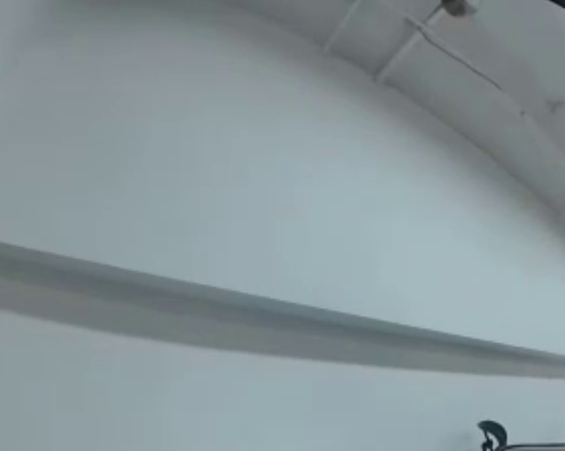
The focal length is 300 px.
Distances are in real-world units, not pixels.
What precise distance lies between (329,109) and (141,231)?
3.531 ft

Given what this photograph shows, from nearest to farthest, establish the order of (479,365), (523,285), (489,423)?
(489,423) < (479,365) < (523,285)

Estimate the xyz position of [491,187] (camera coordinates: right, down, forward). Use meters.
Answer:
(1.507, -0.378, 1.955)

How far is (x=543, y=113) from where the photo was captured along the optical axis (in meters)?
1.886

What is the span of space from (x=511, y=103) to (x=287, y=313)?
211.4cm

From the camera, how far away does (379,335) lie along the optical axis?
121.3cm

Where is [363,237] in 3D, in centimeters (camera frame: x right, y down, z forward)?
(33.0, 4.3, 125.8)

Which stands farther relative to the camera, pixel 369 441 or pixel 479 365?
pixel 479 365

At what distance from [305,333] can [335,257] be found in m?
0.316

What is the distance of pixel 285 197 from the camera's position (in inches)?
48.33

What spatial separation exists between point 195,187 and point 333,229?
52.3 centimetres

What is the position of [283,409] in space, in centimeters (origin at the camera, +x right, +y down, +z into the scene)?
(-3.6, 62.6, 95.9)

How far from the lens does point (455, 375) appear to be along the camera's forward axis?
1208 millimetres

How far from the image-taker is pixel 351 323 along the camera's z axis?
115.2 centimetres

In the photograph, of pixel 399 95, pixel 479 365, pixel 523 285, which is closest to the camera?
pixel 479 365

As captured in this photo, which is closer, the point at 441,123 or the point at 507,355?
the point at 507,355

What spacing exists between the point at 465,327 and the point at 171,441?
51.65 inches

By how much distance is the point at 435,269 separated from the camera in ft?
4.316

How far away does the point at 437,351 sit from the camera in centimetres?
125.0

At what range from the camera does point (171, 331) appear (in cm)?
101.2

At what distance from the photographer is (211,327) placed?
3.455ft

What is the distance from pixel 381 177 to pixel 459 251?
23.10 inches

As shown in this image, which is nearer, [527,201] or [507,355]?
[507,355]
